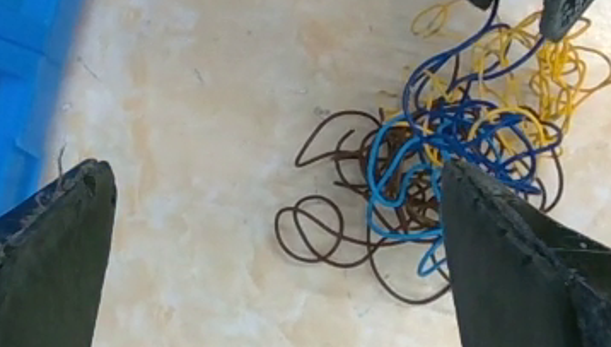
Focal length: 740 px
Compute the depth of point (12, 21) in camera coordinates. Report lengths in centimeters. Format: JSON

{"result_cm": 30.0}

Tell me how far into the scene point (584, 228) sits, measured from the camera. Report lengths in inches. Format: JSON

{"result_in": 14.0}

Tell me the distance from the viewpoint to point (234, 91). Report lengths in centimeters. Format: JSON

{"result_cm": 36.5}

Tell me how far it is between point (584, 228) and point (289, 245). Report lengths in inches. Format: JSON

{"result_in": 5.5}

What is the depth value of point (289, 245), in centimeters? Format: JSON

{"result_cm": 35.8}

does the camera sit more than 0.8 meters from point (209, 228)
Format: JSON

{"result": false}

